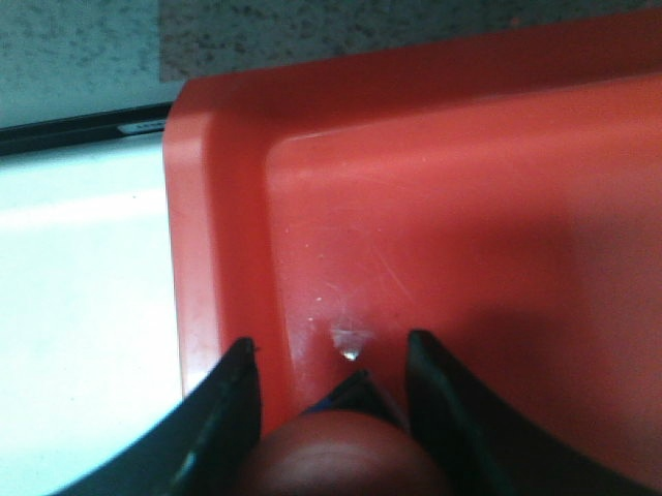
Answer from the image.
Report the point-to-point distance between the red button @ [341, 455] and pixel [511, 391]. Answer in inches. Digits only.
3.6
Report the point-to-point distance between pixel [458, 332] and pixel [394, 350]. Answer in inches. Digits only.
0.8
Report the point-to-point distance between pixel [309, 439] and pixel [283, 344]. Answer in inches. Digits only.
3.1
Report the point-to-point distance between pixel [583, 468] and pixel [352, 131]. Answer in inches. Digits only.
5.1
